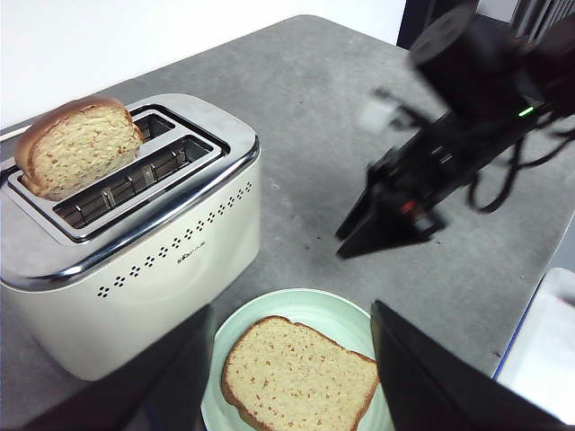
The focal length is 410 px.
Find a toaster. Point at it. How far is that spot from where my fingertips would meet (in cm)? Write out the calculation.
Where the fingertips would meet: pixel (297, 313), depth: about 12.3 cm
Toaster: pixel (135, 250), depth: about 31.2 cm
Forward = object depth - fingertip depth = 31.2 - 12.3 = 18.9 cm
Right of the fingertips: about -12.2 cm
Down from the fingertips: about -0.3 cm
Distance = sqrt(forward^2 + right^2 + down^2) = sqrt(18.9^2 + (-12.2)^2 + (-0.3)^2) = 22.5 cm
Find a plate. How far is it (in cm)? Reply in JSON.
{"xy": [225, 341], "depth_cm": 44.3}
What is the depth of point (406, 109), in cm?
37.2
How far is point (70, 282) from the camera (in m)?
0.284
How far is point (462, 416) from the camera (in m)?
0.069
